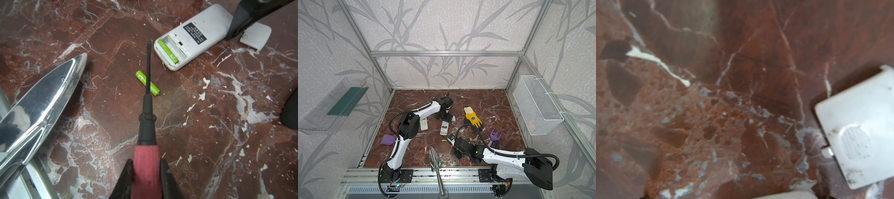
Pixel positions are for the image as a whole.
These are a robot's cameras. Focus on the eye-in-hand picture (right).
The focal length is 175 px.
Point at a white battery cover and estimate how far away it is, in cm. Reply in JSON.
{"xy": [868, 125], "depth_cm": 7.5}
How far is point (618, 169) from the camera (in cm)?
8.9
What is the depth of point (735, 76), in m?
0.074
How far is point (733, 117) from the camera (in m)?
0.080
